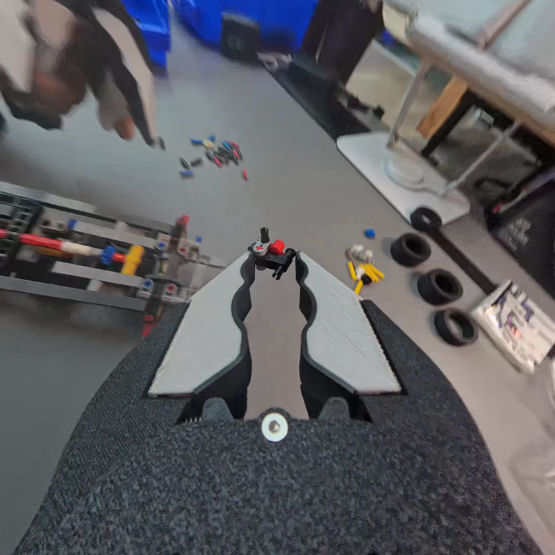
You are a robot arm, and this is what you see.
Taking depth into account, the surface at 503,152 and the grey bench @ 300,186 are 136.6 inches apart.
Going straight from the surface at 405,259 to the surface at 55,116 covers 14.5 inches.
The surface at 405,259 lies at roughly 11.3 inches from the camera.
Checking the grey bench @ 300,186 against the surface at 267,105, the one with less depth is the grey bench @ 300,186.
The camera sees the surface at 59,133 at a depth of 10.8 inches.
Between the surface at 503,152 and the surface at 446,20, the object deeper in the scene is the surface at 503,152.
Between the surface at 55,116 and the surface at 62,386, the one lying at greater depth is the surface at 55,116.
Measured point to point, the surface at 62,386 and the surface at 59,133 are 11.4 inches apart.
